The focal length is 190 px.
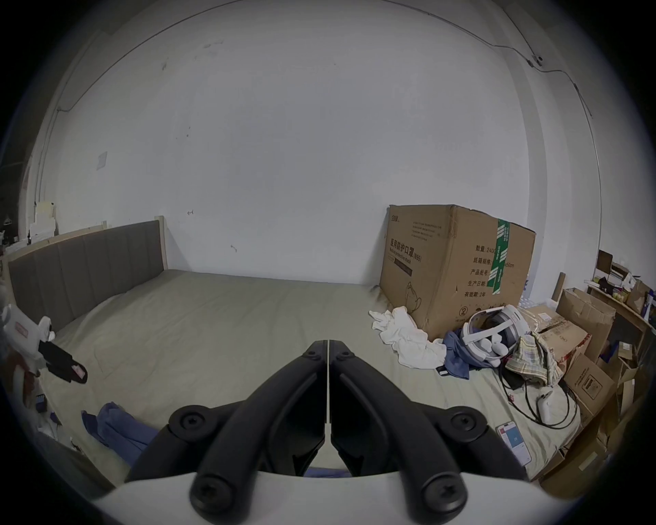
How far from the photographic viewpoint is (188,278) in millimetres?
990

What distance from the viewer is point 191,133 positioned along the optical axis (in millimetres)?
900

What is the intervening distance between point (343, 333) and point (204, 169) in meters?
1.231

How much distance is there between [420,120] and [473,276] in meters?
1.044

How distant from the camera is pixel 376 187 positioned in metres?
1.059

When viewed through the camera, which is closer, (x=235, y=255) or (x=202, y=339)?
(x=202, y=339)

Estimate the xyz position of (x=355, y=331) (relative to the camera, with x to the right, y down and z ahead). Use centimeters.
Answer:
(10.1, 25.3, 68.5)

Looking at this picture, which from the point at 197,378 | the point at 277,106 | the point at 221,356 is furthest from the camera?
the point at 277,106

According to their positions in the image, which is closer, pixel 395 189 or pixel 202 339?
pixel 202 339

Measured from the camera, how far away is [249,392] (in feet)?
1.236

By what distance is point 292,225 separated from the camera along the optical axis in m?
1.103

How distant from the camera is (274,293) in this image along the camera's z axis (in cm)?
93.8

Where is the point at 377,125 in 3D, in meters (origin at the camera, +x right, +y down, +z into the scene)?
(0.294, -0.825, 0.952)

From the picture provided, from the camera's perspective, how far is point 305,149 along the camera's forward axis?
98.6cm

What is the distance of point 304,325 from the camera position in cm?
69.6

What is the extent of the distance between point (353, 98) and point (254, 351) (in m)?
1.373

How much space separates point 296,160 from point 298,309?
80.8 cm

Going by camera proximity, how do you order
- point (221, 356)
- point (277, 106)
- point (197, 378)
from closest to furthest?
point (197, 378)
point (221, 356)
point (277, 106)

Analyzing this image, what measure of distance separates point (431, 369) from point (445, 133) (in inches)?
53.83

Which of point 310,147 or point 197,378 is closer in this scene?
point 197,378

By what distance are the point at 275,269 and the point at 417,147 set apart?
1.172 meters

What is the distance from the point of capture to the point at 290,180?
1.033 m

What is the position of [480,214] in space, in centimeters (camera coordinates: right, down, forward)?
(49.5, -15.7, 49.4)
